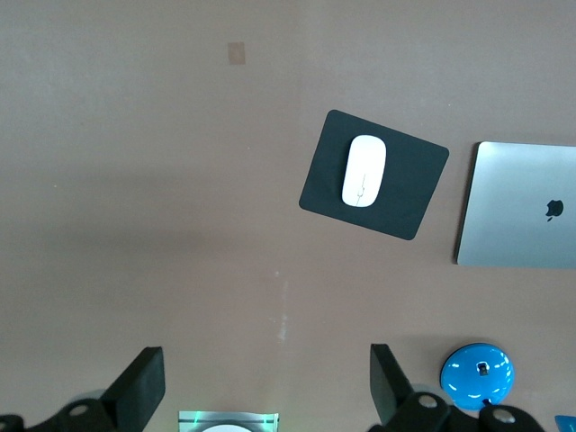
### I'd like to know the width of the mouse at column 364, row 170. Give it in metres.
0.059m

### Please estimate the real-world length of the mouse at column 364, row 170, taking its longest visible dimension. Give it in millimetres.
111mm

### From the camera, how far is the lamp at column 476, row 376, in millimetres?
647mm

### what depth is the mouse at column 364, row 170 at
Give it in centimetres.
53.7cm

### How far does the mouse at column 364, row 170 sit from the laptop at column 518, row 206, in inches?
10.9in

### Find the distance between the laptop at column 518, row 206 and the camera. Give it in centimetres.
57.9cm

